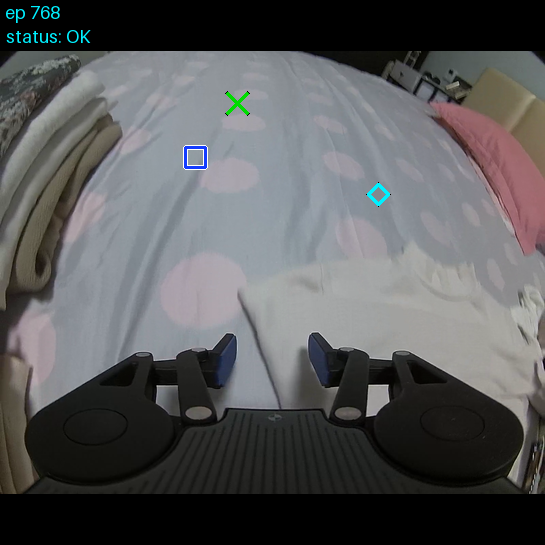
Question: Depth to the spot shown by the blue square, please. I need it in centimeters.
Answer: 28.9 cm.

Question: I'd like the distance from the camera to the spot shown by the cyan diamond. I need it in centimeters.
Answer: 34.3 cm.

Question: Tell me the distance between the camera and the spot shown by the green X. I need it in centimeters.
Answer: 39.1 cm.

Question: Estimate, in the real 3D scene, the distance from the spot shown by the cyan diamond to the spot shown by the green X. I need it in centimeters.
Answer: 30.7 cm.

